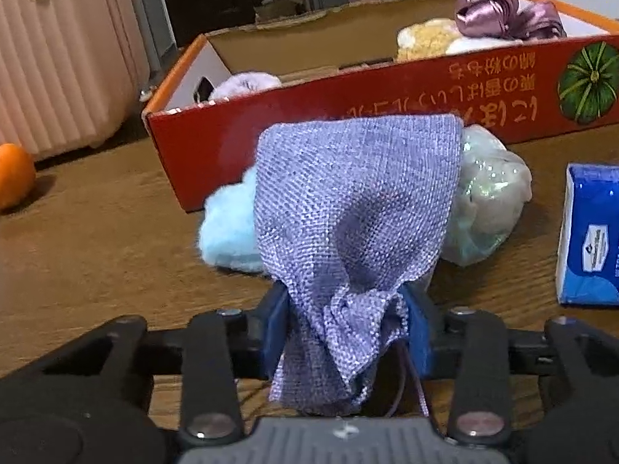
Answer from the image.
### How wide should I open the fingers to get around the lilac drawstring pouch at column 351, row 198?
About 5.9 centimetres.

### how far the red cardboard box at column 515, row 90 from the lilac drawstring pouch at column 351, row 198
About 16.6 centimetres.

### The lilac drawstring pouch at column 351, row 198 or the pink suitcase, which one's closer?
The lilac drawstring pouch.

